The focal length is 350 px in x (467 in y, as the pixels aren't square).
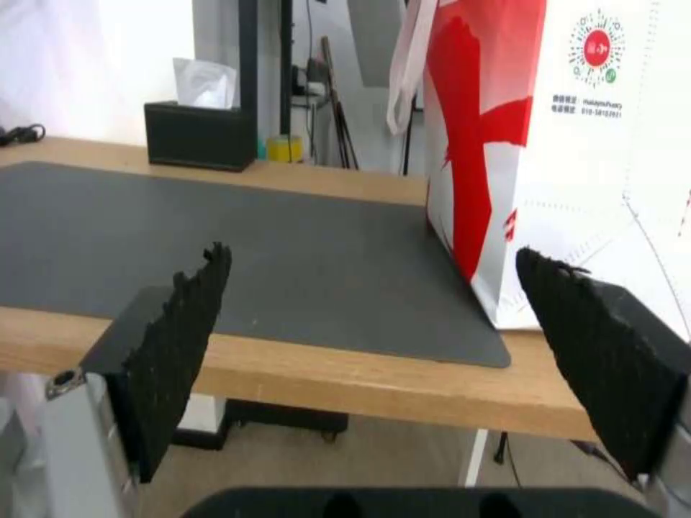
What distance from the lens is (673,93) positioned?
28.3cm

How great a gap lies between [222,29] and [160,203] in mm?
576

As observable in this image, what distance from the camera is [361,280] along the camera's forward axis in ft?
1.32

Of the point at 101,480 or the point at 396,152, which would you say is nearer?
the point at 101,480

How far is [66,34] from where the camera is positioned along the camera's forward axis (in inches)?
32.92

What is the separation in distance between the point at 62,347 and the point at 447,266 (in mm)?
400

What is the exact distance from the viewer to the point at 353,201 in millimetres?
643

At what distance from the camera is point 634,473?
0.271 feet

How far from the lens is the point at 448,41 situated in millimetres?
353

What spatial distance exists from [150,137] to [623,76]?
785 millimetres

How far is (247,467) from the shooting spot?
125.0 cm

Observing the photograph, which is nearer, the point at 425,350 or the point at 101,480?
the point at 101,480

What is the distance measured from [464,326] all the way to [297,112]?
1.82 m

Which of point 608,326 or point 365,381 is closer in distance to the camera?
point 608,326

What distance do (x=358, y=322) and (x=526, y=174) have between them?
0.588ft

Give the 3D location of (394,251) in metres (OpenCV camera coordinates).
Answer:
(0.061, -0.008, 0.476)

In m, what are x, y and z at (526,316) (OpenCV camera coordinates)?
(0.168, 0.041, 0.331)

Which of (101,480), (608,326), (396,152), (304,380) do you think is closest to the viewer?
(101,480)

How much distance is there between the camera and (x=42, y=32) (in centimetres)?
83.9

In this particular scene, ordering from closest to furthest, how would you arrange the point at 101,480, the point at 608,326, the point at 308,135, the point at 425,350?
1. the point at 101,480
2. the point at 608,326
3. the point at 425,350
4. the point at 308,135

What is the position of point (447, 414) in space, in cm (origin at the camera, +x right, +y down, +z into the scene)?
(7.8, 9.4, 28.0)

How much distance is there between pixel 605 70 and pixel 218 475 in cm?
133.8

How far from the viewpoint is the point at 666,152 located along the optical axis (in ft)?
0.96
